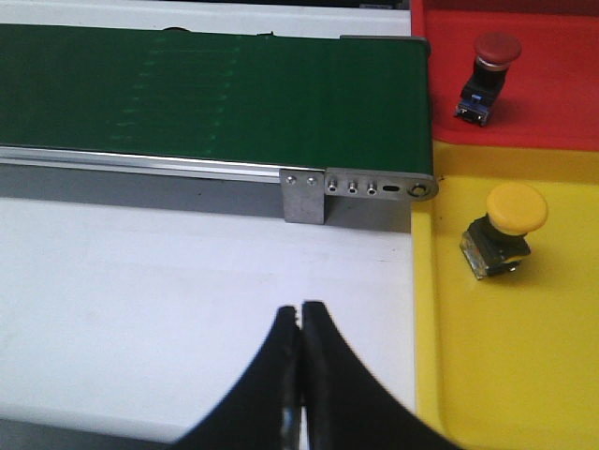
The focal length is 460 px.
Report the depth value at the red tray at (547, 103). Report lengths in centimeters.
45.3 centimeters, roughly.
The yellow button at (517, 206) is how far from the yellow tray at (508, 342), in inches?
roughly 3.9 inches
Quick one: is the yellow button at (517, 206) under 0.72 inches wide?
No.
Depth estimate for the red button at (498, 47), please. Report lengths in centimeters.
Roughly 38.4 centimeters.
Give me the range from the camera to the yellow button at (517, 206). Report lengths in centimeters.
29.7 centimeters, roughly.
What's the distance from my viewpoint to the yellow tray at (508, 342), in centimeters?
About 32.4 centimeters from the camera.
